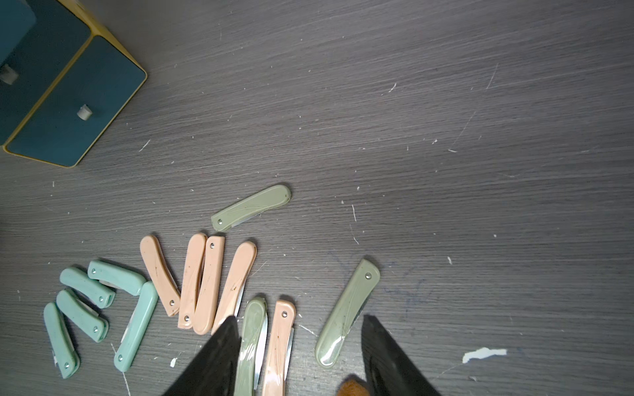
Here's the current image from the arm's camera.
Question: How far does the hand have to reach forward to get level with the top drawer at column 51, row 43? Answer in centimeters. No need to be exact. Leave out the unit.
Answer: 23

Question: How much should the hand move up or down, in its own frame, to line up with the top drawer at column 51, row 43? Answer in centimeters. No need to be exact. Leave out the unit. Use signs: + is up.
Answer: 12

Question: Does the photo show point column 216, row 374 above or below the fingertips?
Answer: below

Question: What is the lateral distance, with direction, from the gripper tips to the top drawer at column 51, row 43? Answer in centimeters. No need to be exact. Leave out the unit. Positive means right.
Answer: -29

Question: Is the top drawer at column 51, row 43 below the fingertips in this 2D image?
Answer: no

